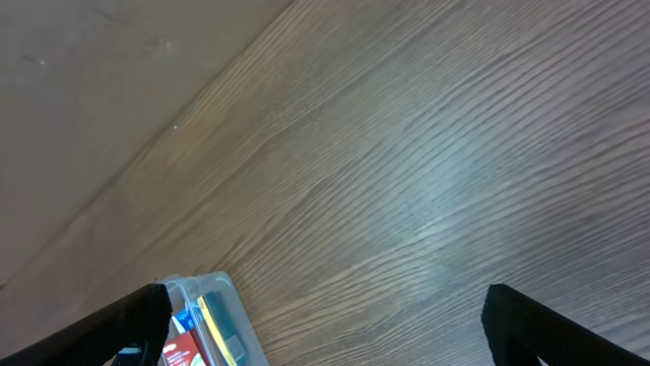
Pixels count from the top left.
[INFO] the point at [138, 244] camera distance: 25 inches
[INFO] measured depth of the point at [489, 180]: 15 inches
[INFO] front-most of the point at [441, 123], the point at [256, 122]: The point at [441, 123]
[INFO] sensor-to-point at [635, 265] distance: 12 inches
